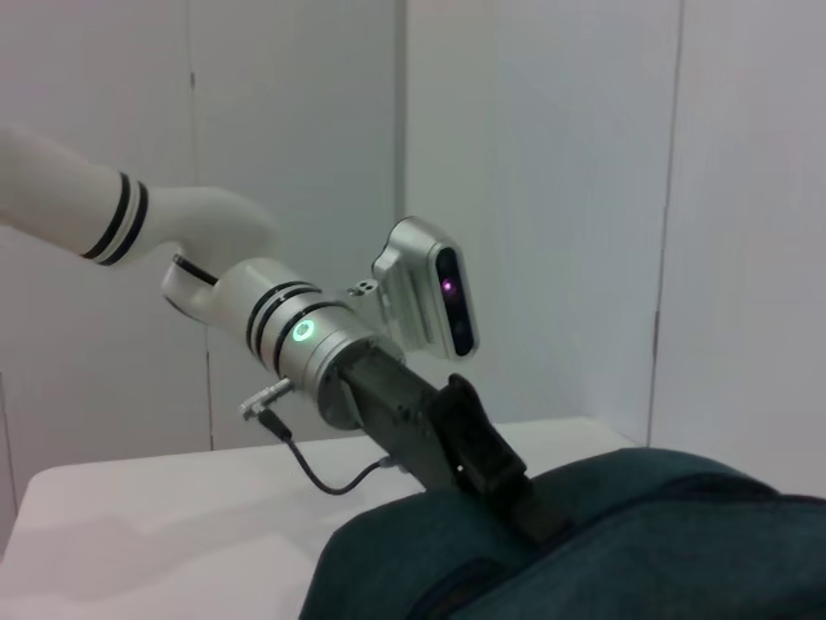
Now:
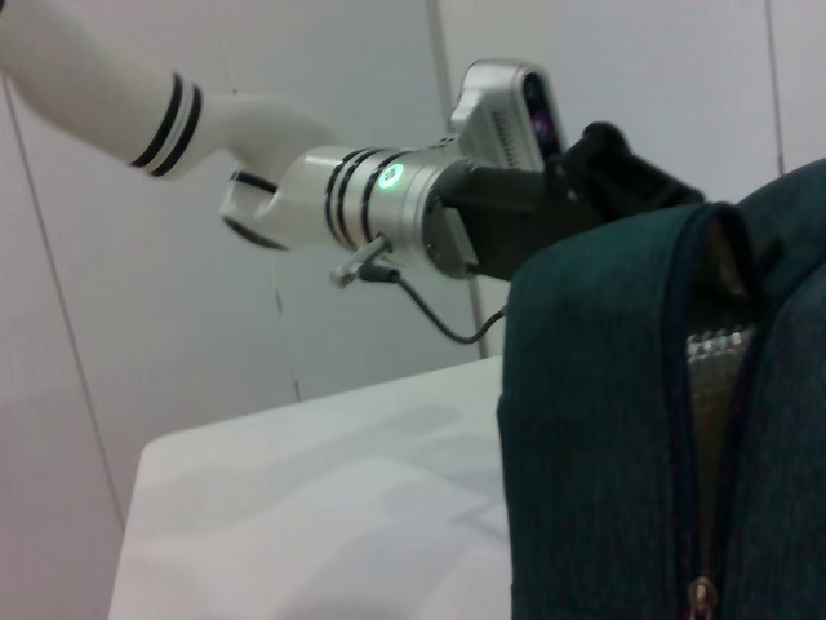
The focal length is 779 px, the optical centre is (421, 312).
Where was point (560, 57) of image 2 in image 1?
[506, 148]
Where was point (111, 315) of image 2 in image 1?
[36, 287]
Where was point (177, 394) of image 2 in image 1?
[90, 373]
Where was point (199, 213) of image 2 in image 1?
hidden
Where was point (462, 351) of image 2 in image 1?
hidden
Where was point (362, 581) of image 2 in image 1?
out of view
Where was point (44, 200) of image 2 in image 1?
out of view
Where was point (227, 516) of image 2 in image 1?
[106, 575]
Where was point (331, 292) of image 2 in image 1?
hidden
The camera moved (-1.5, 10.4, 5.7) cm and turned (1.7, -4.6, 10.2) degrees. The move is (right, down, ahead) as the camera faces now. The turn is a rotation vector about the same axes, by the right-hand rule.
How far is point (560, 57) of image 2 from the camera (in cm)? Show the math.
Match in image 1: (506, 148)
Lens distortion: small
With the camera's turn undone = (506, 148) rotated by (-1.7, 4.6, -10.2) degrees = (540, 152)
Shift in y = 152 - 57 = 95 px
Pixels from centre = 152 - 312 = -160 px
Depth = (focal length · move down - pixels from centre · move ahead) / shift = (779 · 10.4 - (-160) · 5.7) / 95 = (8101.6 - (-912)) / 95 = 9013.6 / 95 = 94.9 cm
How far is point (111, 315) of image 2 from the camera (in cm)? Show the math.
Match in image 1: (36, 287)
Lens distortion: small
With the camera's turn undone = (36, 287) rotated by (-1.7, 4.6, -10.2) degrees = (114, 371)
Shift in y = 371 - 315 = 56 px
Pixels from centre = 371 - 312 = 59 px
Depth = (focal length · move down - pixels from centre · move ahead) / shift = (779 · 10.4 - 59 · 5.7) / 56 = (8101.6 - 336.3) / 56 = 7765.3 / 56 = 138.7 cm
